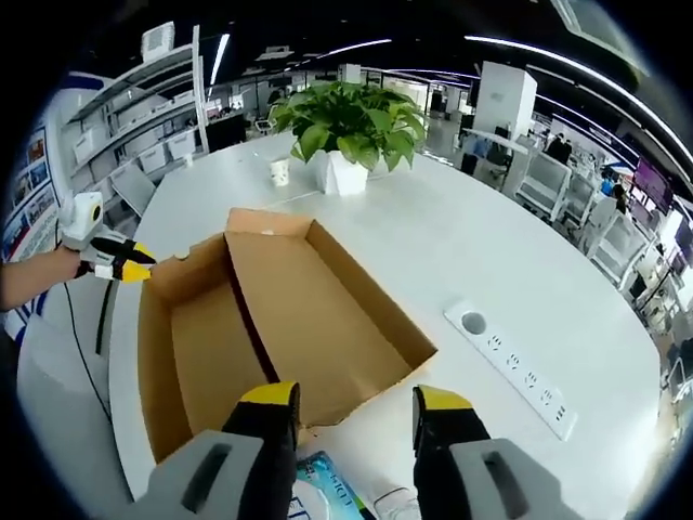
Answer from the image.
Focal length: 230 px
Estimate the camera's range to the spot at (x=353, y=238).
0.435m
How far away does the spot at (x=231, y=300) sit from the point where this was shot?
0.320m
From where this photo was taken, how far away is the spot at (x=419, y=168)?
0.758m
